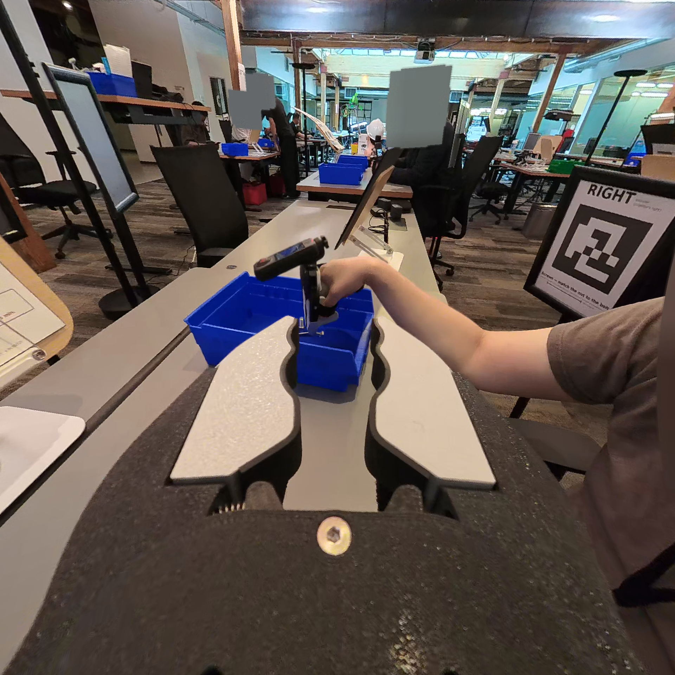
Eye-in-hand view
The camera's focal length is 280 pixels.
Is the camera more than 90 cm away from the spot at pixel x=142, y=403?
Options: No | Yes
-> No
